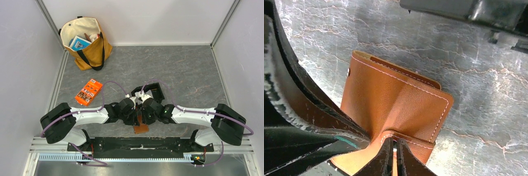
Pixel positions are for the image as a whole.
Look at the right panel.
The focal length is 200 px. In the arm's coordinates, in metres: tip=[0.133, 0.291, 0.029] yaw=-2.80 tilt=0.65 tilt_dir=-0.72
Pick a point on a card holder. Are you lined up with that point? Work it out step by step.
Card holder: at (393, 105)
Spot straight below the gripper: (404, 131)
Error right in the image ~ -0.002 m
Error up in the image ~ 0.026 m
Image right, in the arm's axes = (cos(yaw), sin(yaw)) = (cos(-2.80), sin(-2.80)) = (-0.942, -0.335)
Image up, in the arm's axes = (-sin(yaw), cos(yaw)) = (0.335, -0.942)
Move = error right * image right + error up * image up = -0.002 * (-0.942, -0.335) + 0.026 * (0.335, -0.942) = (0.011, -0.024) m
New position = tip + move = (0.133, 0.291) + (0.011, -0.024) = (0.144, 0.267) m
Distance to move = sqrt(0.011**2 + (-0.024)**2) = 0.026 m
Lined up (within 0.02 m)? 0.026 >= 0.02, so no
